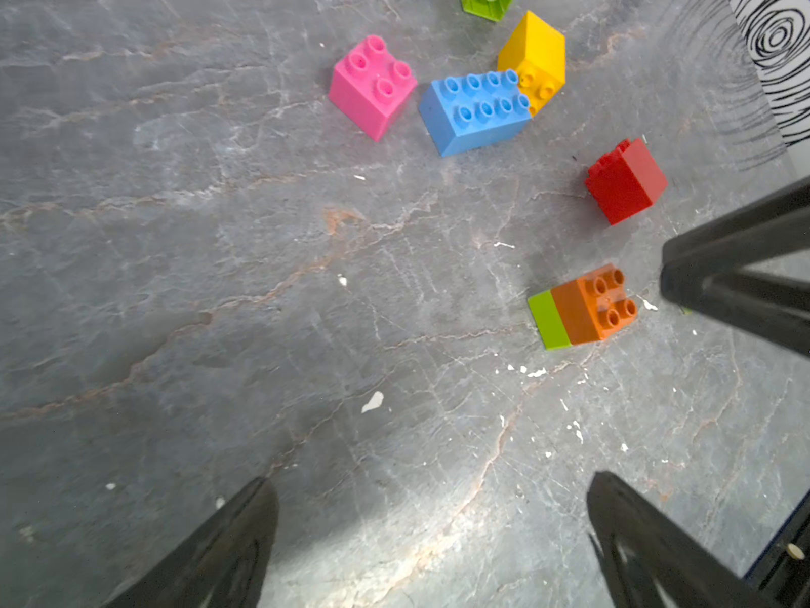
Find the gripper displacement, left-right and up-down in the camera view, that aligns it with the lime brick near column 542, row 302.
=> Shift it 65 millimeters right and 0 millimeters up.
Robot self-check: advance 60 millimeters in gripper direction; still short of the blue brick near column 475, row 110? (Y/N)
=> Y
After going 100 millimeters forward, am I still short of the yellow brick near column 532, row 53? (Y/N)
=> Y
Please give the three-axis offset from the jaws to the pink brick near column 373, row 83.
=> About 27 millimeters left, 103 millimeters up and 133 millimeters forward.
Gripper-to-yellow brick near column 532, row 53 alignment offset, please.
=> Move 63 millimeters right and 122 millimeters up.
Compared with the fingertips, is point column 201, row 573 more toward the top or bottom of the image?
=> Point column 201, row 573 is closer to the bottom edge than the fingertips.
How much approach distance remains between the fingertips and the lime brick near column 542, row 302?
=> The lime brick near column 542, row 302 is 114 millimeters ahead.
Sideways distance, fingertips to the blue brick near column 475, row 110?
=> Roughly 26 millimeters right.
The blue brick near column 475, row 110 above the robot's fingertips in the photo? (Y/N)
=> Y.
